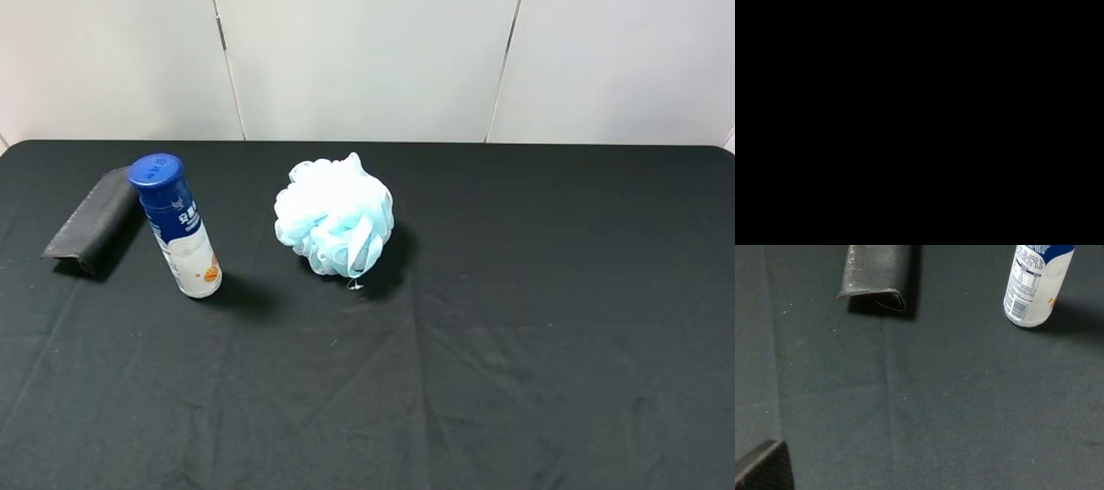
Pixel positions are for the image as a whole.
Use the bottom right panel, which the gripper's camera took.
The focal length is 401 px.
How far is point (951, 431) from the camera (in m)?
0.37
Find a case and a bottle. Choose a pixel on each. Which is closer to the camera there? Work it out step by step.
Case: pixel (877, 253), depth: about 43.3 cm
Bottle: pixel (1039, 266), depth: about 35.2 cm
Depths: 35.2 < 43.3
Closer to the camera: bottle
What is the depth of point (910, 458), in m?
0.36
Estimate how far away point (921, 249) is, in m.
0.49
